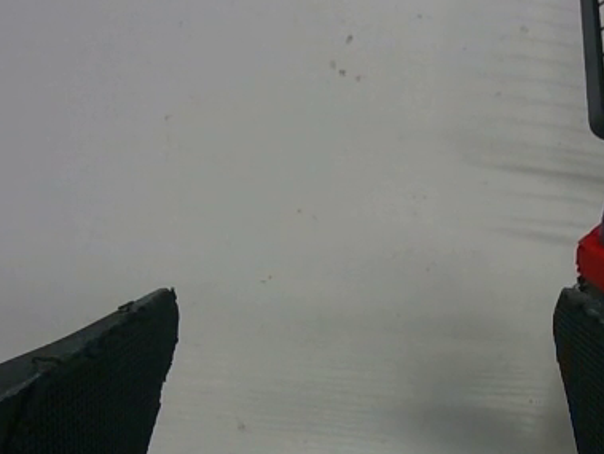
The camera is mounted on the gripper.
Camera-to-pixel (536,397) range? 402 millimetres
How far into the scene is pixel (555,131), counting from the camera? 498 millimetres
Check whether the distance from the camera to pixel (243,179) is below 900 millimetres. Yes
